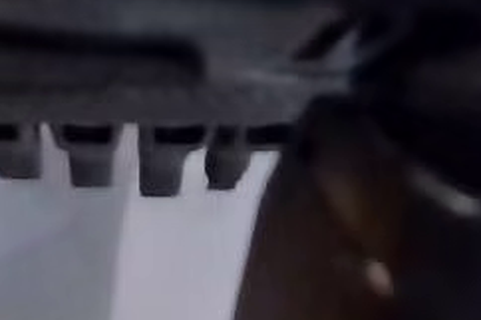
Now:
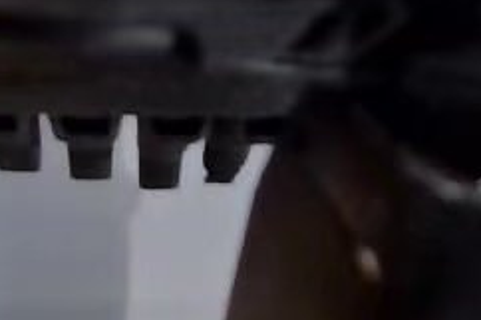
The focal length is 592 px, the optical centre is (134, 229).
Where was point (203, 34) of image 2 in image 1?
on the gripper
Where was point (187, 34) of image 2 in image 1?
on the gripper
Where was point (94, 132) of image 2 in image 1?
on the gripper
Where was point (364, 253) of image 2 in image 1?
on the gripper
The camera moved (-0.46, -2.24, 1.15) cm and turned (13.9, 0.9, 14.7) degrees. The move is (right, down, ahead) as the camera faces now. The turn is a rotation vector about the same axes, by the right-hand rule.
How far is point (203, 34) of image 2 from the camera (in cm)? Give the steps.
In image 1: it moves with the camera, so can't triangulate
Depth by eye ≈ 5.2 cm
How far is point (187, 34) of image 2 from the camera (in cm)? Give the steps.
In image 1: it moves with the camera, so can't triangulate
Depth by eye ≈ 5.2 cm
